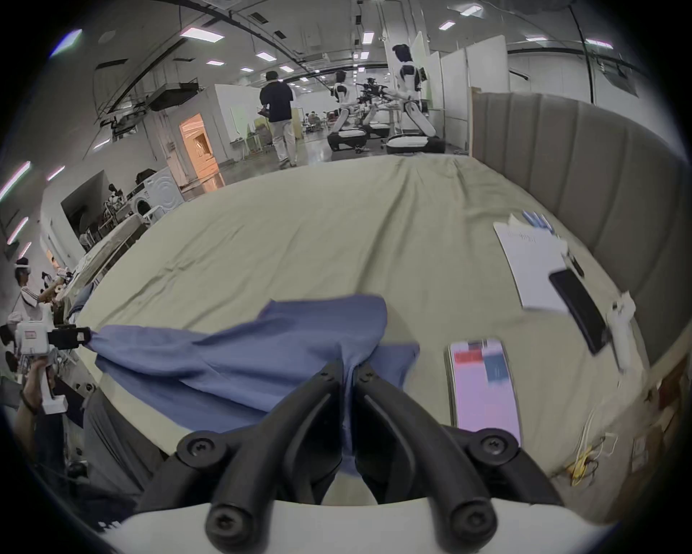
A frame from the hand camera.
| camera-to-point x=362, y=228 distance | 0.4 m |
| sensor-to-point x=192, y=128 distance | 4.7 m |
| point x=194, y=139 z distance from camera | 5.1 m |
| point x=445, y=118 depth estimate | 2.8 m |
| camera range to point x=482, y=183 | 0.5 m |
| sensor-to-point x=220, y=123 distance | 4.8 m |
